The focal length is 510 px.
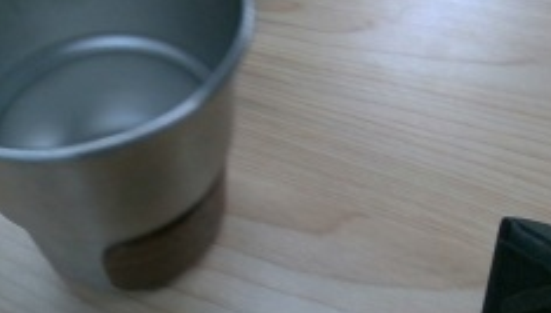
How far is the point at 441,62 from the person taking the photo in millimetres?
227

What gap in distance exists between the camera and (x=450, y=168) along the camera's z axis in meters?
0.196

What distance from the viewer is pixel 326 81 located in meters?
0.216

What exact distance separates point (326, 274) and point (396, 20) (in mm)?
127

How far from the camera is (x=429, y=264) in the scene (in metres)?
0.172

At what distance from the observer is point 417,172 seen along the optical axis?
0.634 ft

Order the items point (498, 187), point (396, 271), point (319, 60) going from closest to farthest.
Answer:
point (396, 271)
point (498, 187)
point (319, 60)

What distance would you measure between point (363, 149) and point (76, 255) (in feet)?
0.364

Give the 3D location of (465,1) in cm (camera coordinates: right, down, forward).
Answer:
(8.3, -6.9, 25.1)

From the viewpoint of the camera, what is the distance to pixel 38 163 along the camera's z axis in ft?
0.317

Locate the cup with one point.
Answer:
(71, 100)

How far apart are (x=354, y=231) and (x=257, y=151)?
0.046 m

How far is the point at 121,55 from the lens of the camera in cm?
15.4

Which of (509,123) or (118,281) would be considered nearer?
(118,281)

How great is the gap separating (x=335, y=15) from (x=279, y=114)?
6.3 cm

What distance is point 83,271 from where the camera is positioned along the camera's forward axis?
14.7cm

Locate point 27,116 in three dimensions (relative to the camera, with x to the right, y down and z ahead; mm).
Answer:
(-74, -12, 145)

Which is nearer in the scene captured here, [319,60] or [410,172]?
[410,172]
